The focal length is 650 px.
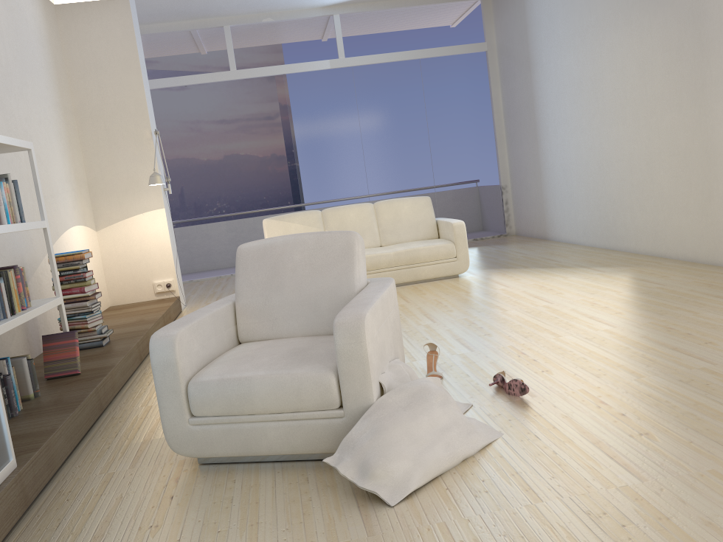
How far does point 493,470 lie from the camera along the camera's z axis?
2.31m

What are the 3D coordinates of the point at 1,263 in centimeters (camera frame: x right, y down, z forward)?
(-235, -5, 425)

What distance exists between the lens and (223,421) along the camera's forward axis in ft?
8.61

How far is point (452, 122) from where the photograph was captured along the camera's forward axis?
9.65 m

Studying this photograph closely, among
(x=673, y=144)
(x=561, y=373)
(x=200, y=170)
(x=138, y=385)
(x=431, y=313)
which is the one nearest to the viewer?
(x=561, y=373)

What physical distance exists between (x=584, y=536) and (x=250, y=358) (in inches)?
58.7

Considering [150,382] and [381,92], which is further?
[381,92]

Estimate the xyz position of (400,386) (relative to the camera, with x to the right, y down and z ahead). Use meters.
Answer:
(0.15, 0.45, 2.56)

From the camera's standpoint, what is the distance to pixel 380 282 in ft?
10.3

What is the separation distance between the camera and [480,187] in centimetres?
982

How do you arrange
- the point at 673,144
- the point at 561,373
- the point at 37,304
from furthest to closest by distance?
1. the point at 673,144
2. the point at 37,304
3. the point at 561,373

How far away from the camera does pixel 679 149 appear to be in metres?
5.74

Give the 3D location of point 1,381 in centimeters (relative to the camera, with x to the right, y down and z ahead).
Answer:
(-173, 53, 312)

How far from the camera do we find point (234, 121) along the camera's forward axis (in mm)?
15156

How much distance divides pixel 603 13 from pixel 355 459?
5.94 meters

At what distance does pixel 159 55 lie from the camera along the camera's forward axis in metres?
10.4

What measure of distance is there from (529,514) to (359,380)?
778mm

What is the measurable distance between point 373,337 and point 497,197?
7701mm

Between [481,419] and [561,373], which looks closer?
[481,419]

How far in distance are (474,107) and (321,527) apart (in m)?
8.44

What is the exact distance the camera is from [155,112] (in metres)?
13.7

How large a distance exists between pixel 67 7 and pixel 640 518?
262 inches

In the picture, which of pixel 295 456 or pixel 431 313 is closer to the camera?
pixel 295 456
